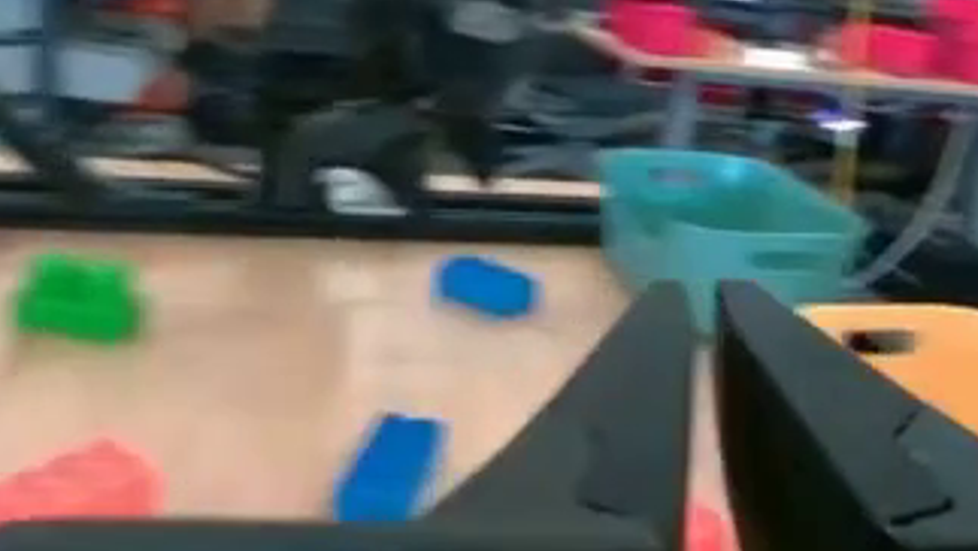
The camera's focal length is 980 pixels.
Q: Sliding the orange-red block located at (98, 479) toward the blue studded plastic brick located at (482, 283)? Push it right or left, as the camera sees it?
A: right
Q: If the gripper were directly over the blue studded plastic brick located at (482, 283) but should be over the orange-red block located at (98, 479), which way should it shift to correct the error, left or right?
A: left
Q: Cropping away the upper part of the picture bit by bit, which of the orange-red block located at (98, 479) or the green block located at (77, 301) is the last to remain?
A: the orange-red block
